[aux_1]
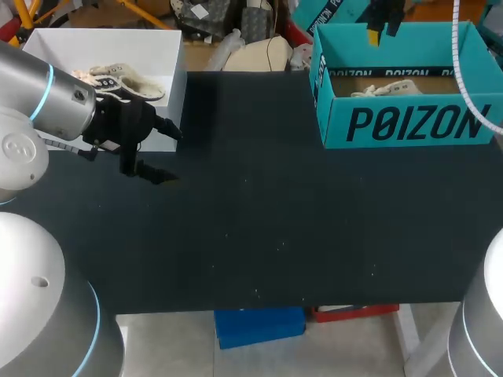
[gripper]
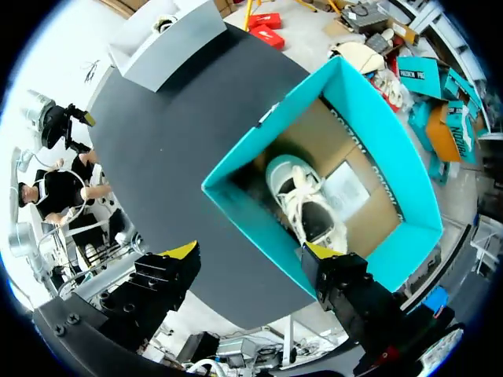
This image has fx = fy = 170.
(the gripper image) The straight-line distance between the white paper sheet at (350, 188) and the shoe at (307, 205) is 5.4 in.
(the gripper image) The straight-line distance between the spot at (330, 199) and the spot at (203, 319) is 80.9 in.
